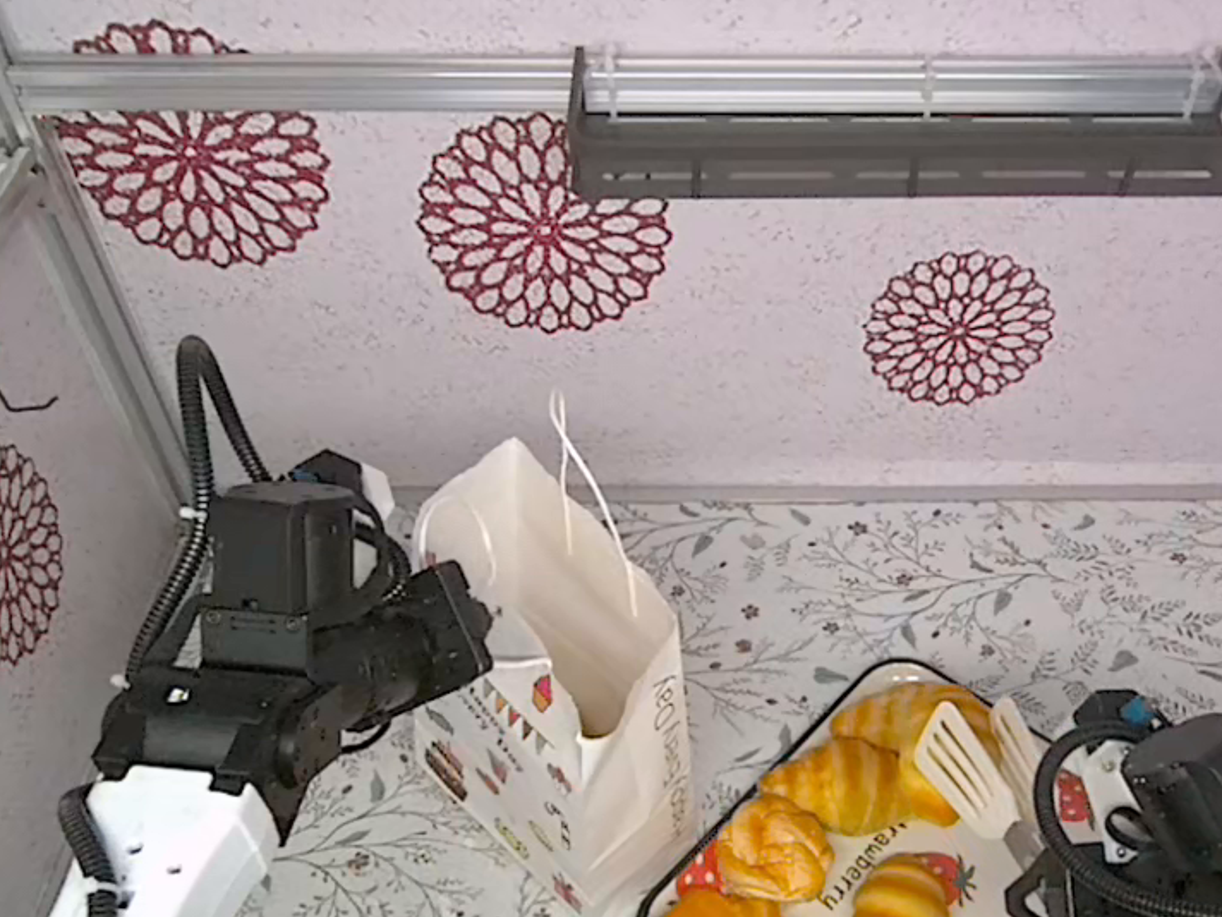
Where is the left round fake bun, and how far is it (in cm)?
(776, 849), 95.1 cm
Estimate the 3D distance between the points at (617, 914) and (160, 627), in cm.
46.4
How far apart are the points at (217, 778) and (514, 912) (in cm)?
48.4
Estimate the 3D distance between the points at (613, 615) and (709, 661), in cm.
23.0
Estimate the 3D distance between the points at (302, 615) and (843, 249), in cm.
66.4
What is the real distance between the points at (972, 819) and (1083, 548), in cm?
49.4
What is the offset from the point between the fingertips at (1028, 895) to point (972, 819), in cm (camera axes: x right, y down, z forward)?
-3.0, -4.2, 2.1
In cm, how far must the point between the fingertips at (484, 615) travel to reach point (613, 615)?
12.9
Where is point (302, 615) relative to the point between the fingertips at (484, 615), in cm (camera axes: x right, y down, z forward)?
-3.8, 0.0, -21.8
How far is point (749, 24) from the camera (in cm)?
93.3
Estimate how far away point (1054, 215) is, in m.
1.06
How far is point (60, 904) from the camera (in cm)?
47.7
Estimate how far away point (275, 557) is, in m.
0.57
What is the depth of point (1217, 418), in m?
1.23
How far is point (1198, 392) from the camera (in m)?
1.20
